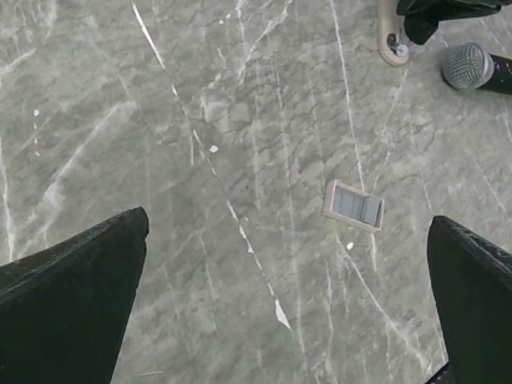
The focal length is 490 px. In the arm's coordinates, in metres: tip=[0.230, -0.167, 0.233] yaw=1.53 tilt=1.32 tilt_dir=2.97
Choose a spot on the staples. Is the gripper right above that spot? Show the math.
Staples: pixel (354, 205)
Where the gripper would land: (141, 304)
Offset right in the picture ≈ 0.167 m
Offset up in the picture ≈ 0.097 m
Picture right, in the arm's axes = (cos(yaw), sin(yaw)) = (cos(1.53), sin(1.53)) = (0.041, 0.999)
Picture up, in the arm's axes = (-sin(yaw), cos(yaw)) = (-0.999, 0.041)
Move = offset right × picture right + offset up × picture up = 0.167 × (0.041, 0.999) + 0.097 × (-0.999, 0.041) = (-0.090, 0.171) m
Goal = tip + move = (0.230, -0.167) + (-0.090, 0.171) = (0.140, 0.004) m
Distance to move = √((-0.090)² + 0.171²) = 0.193 m
Lined up (within 0.02 m)? 0.193 ≥ 0.02, so no
